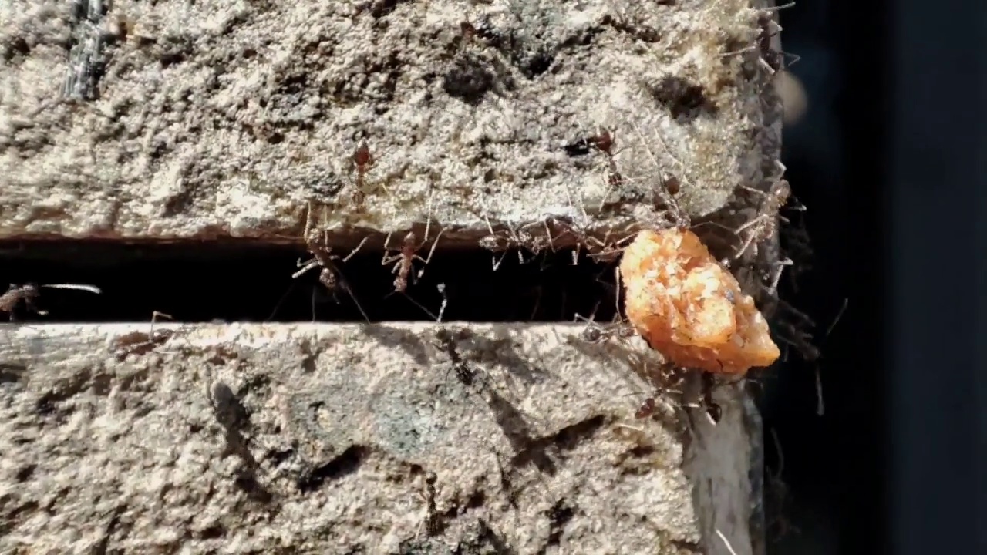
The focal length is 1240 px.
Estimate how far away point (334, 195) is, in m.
0.107
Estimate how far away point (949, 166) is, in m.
0.135
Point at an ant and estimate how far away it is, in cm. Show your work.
Pixel: (325, 260)
Opposite edges: (309, 203), (364, 317)
Span in pixels = sqrt((364 - 309)^2 + (317 - 203)^2) = 127 px
Physical span ≈ 1.1 cm
Distance from the camera = focal length * physical span / span in pixels = 1240 * 1.1 / 127 = 10.7 cm
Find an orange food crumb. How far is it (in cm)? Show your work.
Pixel: (693, 304)
Opposite edges: (628, 245), (766, 365)
Span in pixels = sqrt((766 - 628)^2 + (365 - 245)^2) = 183 px
Physical span ≈ 1.5 cm
Distance from the camera = focal length * physical span / span in pixels = 1240 * 1.5 / 183 = 10.2 cm
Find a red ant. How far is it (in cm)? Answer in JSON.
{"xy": [362, 169], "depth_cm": 10.6}
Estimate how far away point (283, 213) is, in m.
0.107
